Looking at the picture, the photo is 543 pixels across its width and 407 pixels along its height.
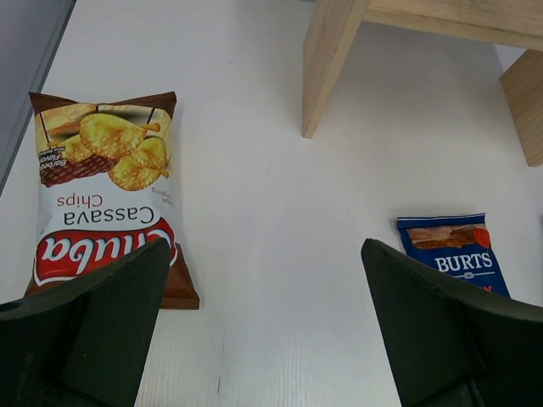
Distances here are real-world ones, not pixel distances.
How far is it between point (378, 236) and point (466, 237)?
116mm

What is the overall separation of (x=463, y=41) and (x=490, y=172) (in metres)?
0.308

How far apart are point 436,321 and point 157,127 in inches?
15.27

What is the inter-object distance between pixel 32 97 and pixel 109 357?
0.437 m

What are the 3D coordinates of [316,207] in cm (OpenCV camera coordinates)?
(6.0, 0.1, 45.8)

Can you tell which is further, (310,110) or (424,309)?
(310,110)

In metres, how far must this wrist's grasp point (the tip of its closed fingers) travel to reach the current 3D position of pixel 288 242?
0.284

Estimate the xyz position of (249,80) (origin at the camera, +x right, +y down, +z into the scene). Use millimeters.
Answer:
(-37, -206, 537)

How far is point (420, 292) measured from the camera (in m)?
0.098

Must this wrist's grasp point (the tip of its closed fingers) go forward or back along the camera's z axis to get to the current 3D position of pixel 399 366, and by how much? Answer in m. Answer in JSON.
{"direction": "back", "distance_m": 0.036}

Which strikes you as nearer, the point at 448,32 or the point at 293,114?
the point at 448,32

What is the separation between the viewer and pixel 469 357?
0.074 metres

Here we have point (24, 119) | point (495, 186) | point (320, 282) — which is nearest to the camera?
point (320, 282)

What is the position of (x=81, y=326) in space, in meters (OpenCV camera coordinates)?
(-0.047, 0.030, 0.081)

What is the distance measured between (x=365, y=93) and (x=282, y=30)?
0.629 ft

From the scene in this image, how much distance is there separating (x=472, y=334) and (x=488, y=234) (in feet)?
1.491

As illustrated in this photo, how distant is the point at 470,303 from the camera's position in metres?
0.078

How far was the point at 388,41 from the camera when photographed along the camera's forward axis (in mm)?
624

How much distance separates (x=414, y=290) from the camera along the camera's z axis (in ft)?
0.333

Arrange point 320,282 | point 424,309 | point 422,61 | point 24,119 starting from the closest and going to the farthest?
point 424,309 → point 320,282 → point 24,119 → point 422,61

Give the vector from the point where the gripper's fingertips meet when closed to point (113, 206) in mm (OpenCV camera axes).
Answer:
(-164, -19, 194)

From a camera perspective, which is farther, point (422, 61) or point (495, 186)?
point (422, 61)

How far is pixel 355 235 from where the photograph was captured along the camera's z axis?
448mm

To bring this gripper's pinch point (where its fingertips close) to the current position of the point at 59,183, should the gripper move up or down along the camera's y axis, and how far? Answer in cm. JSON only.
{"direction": "up", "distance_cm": 4.3}

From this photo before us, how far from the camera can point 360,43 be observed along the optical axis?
609mm

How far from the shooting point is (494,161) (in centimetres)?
53.9

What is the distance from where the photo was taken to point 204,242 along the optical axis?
41.6cm
